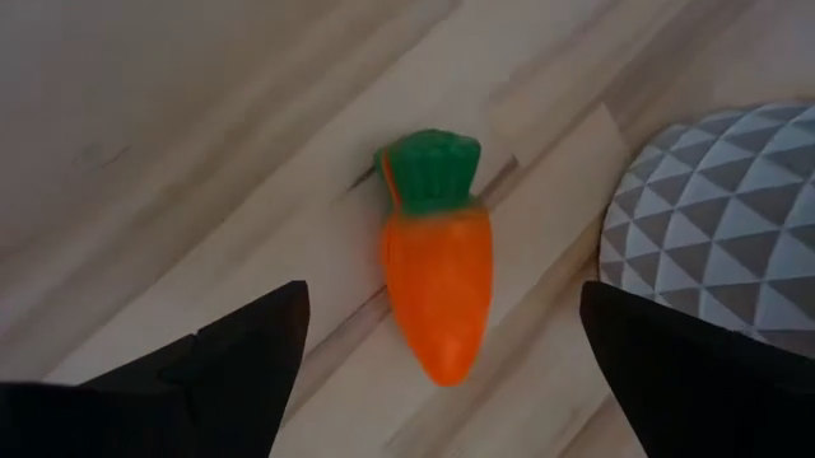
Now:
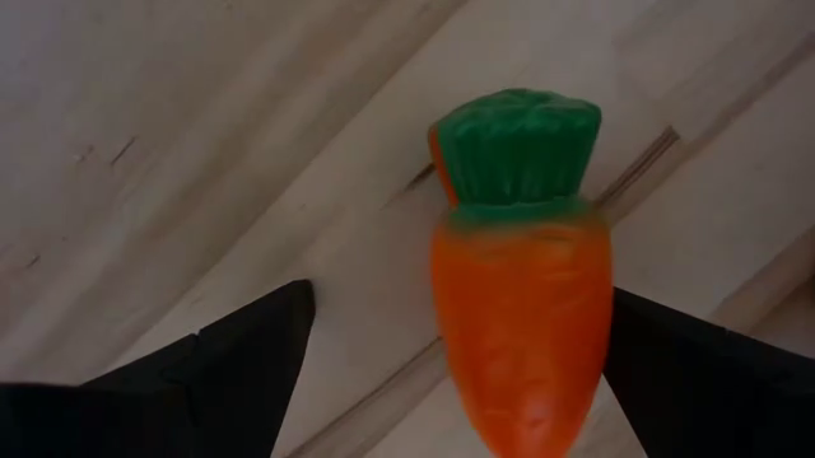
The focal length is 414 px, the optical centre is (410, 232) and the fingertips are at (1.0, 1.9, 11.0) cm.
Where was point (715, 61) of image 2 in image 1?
[536, 119]
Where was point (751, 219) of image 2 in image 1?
[558, 218]
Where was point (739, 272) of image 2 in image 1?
[552, 254]
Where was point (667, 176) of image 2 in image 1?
[513, 187]
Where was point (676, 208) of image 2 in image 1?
[518, 208]
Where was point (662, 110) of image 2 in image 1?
[509, 145]
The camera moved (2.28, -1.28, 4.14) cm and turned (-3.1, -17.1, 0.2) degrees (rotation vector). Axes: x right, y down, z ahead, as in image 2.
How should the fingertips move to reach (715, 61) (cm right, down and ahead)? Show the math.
In image 1: (536, 119)
Lens distortion: small, but the parallax is too slight for a reliable depth
Estimated depth ≈ 9.6 cm
Right of the camera = (x − centre x) × depth / focal length = (715 − 410) × 9.6 / 414 = 7.1 cm
Down from the camera = (y − centre y) × depth / focal length = (61 − 232) × 9.6 / 414 = -4.0 cm
From the fingertips = (right, down, depth) − fingertips = (7.1, -4.0, 9.6) − (1.0, 1.9, 11.0) = (6.1, -5.9, -1.4) cm
Would the fingertips close on that exact spot? no
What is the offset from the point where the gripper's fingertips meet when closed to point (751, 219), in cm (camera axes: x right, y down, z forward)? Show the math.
In image 1: (558, 218)
Lens distortion: small
With the camera's turn undone = (558, 218) rotated by (3.1, 17.1, -0.2) degrees = (720, 190)
Disparity in x = 720 − 751 = -31 px
Pixels from centre = 720 − 410 = 310 px
Depth = (focal length × move right − pixels from centre × move ahead) / disparity = (414 × 2.28 − 310 × 4.14) / (-31) = (943.92 − 1283.4) / (-31) = -339.48 / (-31) = 11.0 cm
Right of the camera = (x − centre x) × depth / focal length = (751 − 410) × 11.0 / 414 = 9.1 cm
Down from the camera = (y − centre y) × depth / focal length = (219 − 232) × 11.0 / 414 = -0.3 cm
From the fingertips = (right, down, depth) − fingertips = (9.1, -0.3, 11.0) − (1.0, 1.9, 11.0) = (8.1, -2.2, 0.0) cm
Would the fingertips close on that exact spot? no
